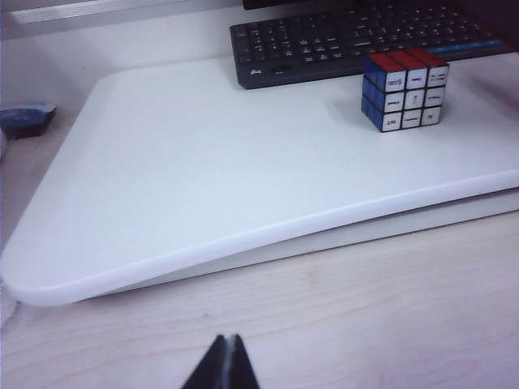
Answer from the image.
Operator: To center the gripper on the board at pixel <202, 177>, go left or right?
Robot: left
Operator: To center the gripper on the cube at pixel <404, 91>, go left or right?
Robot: right
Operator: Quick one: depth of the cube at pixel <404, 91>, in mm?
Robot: 333
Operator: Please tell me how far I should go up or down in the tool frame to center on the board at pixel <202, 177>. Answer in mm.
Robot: 64 down
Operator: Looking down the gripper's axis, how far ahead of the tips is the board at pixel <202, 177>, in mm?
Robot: 225
